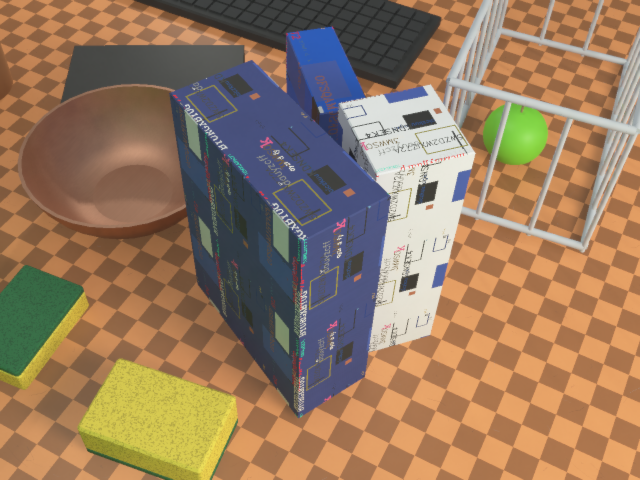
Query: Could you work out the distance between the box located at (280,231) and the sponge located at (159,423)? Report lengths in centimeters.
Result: Taking depth into account, the box located at (280,231) and the sponge located at (159,423) are 18.5 cm apart.
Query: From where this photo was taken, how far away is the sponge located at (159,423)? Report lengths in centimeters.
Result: The estimated depth of the sponge located at (159,423) from the camera is 55.2 cm.
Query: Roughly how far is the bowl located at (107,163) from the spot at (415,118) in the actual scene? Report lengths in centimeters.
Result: The straight-line distance between the bowl located at (107,163) and the spot at (415,118) is 35.9 cm.
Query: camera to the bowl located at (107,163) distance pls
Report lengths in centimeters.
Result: The bowl located at (107,163) has a depth from the camera of 75.4 cm.
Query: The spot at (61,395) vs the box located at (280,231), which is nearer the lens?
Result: When the spot at (61,395) and the box located at (280,231) are compared by distance to the camera, the closer is the box located at (280,231).
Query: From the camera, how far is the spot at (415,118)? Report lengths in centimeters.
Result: The spot at (415,118) lies at roughly 50.8 cm from the camera.
